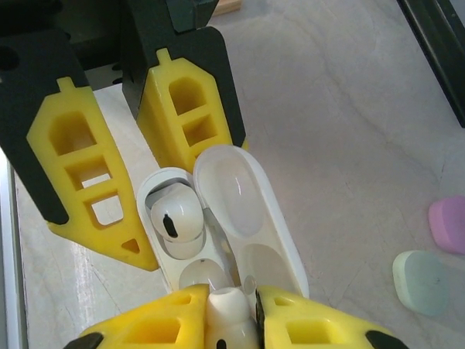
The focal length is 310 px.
1. What side-to-side motion aligns the claw with the mint case seen at (x=422, y=282)? [centimetres]
17.8 right
2. How far ahead of the fingertips, along the gripper's axis, is the mint case seen at (x=422, y=282)? [centimetres]
14.5
3. How far must the end effector move forward until its tips are level with the purple case seen at (x=454, y=224)? [centimetres]
18.3
4. Which side of the fingers is the purple case seen at (x=454, y=224) on, and how far over? [centimetres]
22.1 right
